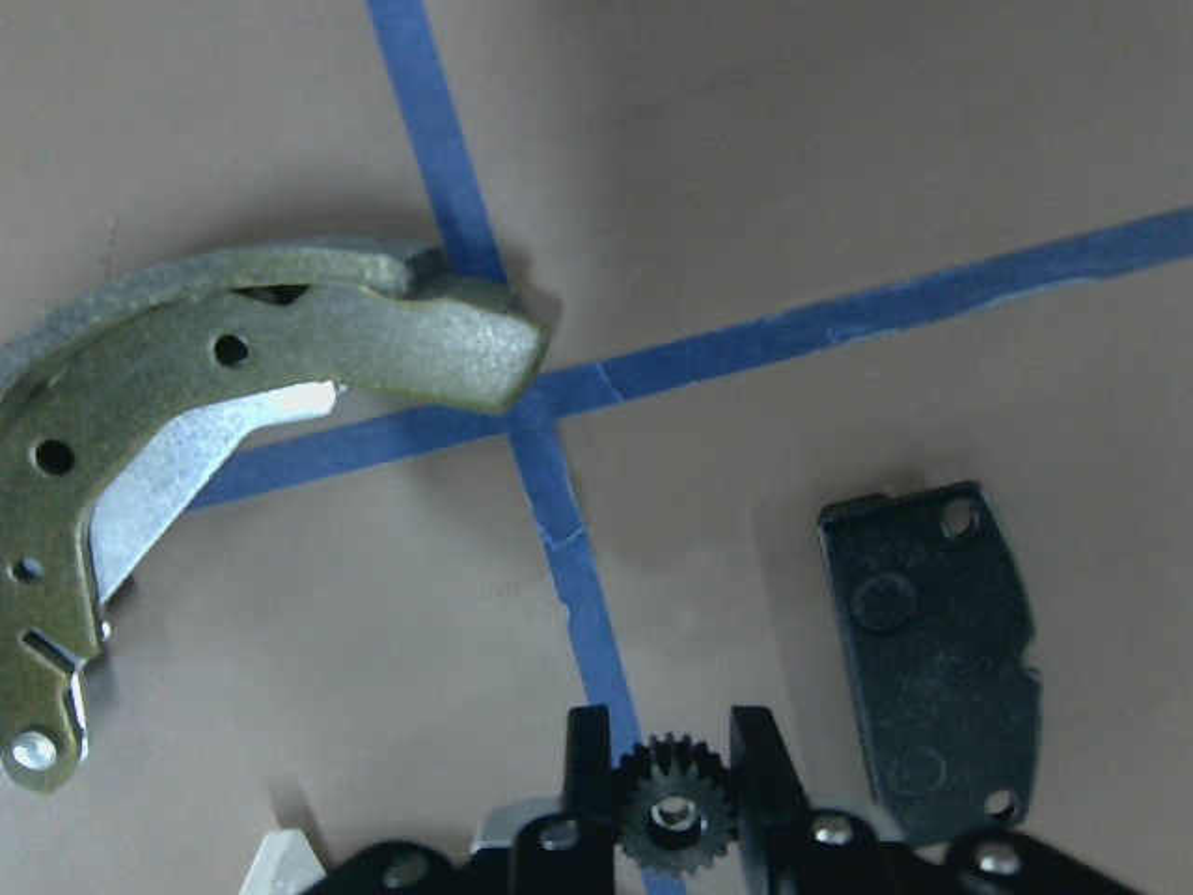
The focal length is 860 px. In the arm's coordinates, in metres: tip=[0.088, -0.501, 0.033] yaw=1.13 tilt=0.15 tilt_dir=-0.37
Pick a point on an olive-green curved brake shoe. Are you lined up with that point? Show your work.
Olive-green curved brake shoe: at (138, 386)
Spot straight below the gripper: (668, 760)
Error right in the picture ≈ -0.096 m
Error up in the picture ≈ 0.068 m
Picture right, in the arm's axes = (cos(yaw), sin(yaw)) = (cos(1.13), sin(1.13)) = (0.427, 0.904)
Picture up, in the arm's axes = (-sin(yaw), cos(yaw)) = (-0.904, 0.427)
Move = error right · picture right + error up · picture up = -0.096 · (0.427, 0.904) + 0.068 · (-0.904, 0.427) = (-0.102, -0.058) m
Target = tip + move = (0.088, -0.501) + (-0.102, -0.058) = (-0.014, -0.559) m
Length of the move = √((-0.102)² + (-0.058)²) = 0.117 m
Lined up (within 0.02 m)? 0.117 ≥ 0.02, so no
